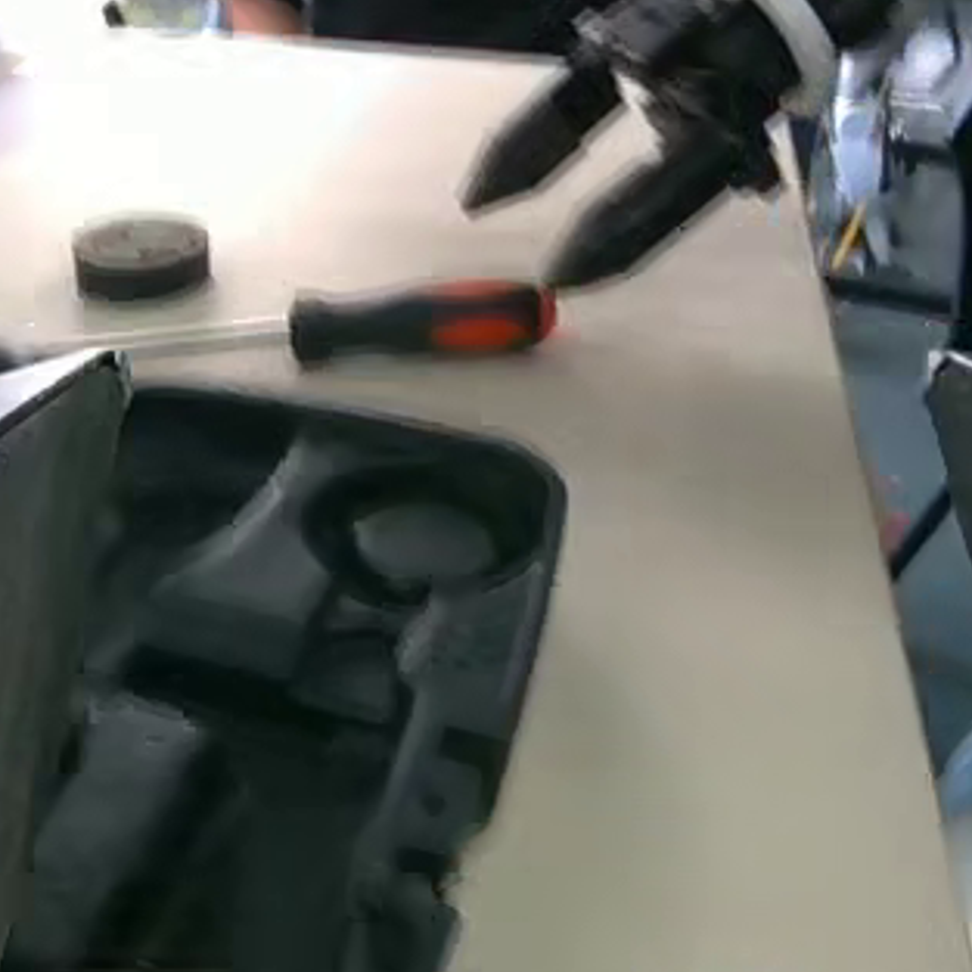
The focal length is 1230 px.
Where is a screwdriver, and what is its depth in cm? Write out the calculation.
Pixel: (470, 318)
Edges: (81, 339), (553, 314)
Apparent size = sqrt((553 - 81)**2 + (339 - 314)**2) = 473 px
Actual size ~ 16.3 cm
Depth = focal length * actual size / apparent size = 1230 * 16.3 / 473 = 42.4 cm
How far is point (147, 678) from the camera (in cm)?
25.2
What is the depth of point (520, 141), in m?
0.467
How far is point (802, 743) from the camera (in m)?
0.259
